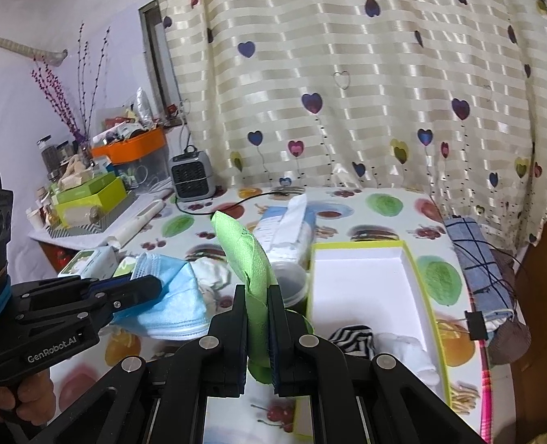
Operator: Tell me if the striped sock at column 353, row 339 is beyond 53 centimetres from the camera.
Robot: no
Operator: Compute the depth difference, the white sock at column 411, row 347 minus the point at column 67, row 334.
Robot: About 10.5 centimetres.
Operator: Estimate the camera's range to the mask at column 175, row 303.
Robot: Somewhere near 16.2 centimetres.
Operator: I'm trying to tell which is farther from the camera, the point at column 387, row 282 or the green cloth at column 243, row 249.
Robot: The point at column 387, row 282 is more distant.
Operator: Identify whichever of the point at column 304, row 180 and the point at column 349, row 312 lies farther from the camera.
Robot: The farther one is the point at column 304, row 180.
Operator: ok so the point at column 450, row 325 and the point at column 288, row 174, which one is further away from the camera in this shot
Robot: the point at column 288, row 174
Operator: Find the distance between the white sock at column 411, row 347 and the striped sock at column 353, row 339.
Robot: Close to 6.3 centimetres.
